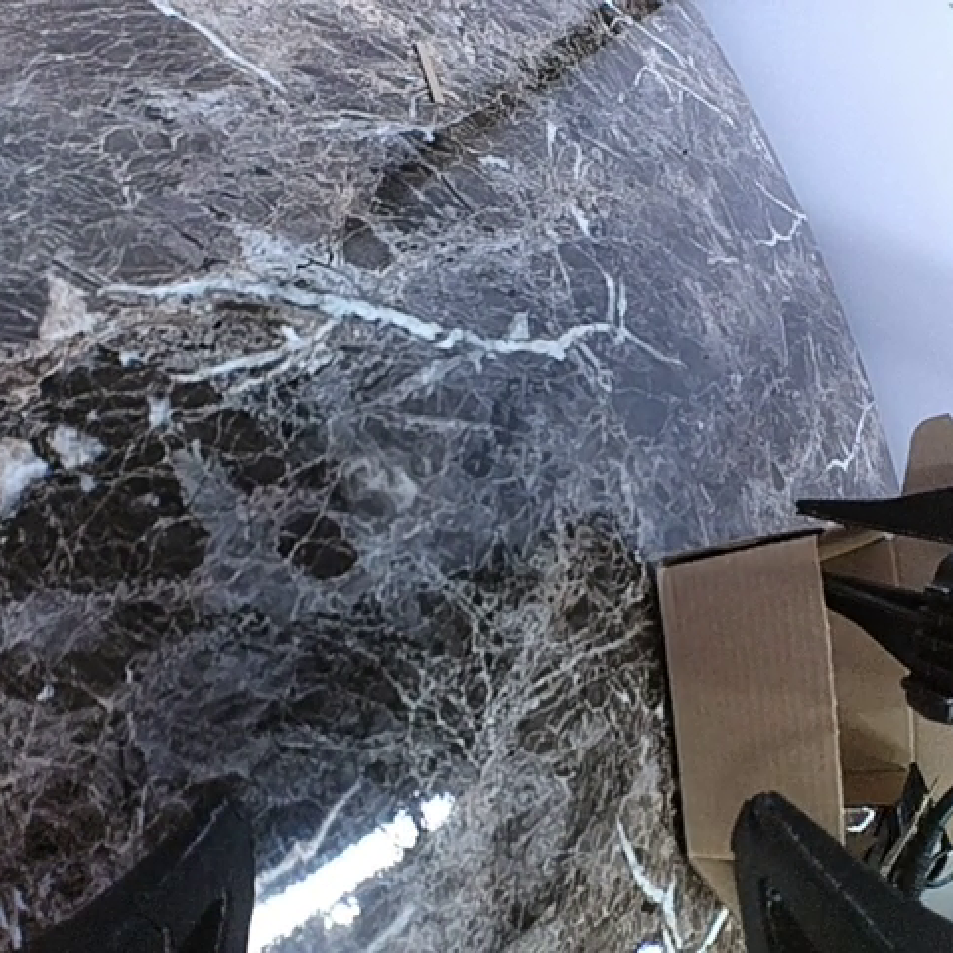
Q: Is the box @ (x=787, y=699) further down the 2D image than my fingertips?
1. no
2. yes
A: 1
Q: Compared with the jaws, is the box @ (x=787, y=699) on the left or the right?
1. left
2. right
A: 2
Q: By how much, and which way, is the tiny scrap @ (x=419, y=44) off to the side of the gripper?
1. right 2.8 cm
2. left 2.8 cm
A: 2
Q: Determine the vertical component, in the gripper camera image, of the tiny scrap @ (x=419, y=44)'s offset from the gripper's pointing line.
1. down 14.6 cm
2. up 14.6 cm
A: 2
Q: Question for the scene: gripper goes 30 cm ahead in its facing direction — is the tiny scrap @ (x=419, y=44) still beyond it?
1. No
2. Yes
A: 1
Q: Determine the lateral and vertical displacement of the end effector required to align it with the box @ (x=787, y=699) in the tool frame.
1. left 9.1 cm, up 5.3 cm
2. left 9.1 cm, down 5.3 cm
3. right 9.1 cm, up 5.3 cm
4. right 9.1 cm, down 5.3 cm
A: 4
